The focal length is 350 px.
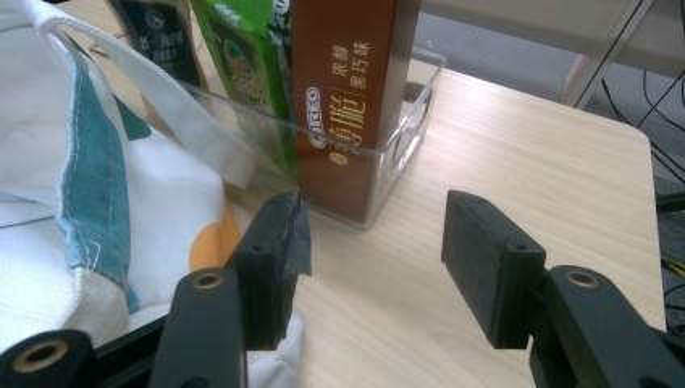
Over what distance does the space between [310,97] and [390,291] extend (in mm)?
135

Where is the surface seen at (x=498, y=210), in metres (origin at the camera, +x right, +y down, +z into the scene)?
(0.039, 0.004, 0.088)

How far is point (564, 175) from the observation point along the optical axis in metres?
0.327

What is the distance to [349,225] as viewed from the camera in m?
0.271

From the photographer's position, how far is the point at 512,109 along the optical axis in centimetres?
40.3

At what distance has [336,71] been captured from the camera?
0.607 ft

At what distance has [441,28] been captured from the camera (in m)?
2.201

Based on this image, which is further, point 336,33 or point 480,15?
point 480,15

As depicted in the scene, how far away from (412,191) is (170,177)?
0.187 meters

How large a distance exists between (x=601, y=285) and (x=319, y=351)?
172 mm

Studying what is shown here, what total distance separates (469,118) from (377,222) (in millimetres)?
186

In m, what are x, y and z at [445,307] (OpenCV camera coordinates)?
(0.067, 0.074, 0.229)

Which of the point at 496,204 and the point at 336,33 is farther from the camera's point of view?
the point at 496,204

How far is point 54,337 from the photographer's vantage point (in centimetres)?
5.4

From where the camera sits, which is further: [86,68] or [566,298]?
[86,68]

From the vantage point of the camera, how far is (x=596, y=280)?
0.066 meters

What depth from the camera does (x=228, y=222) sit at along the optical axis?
0.689 ft

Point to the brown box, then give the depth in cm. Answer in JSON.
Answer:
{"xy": [348, 89], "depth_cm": 18.9}
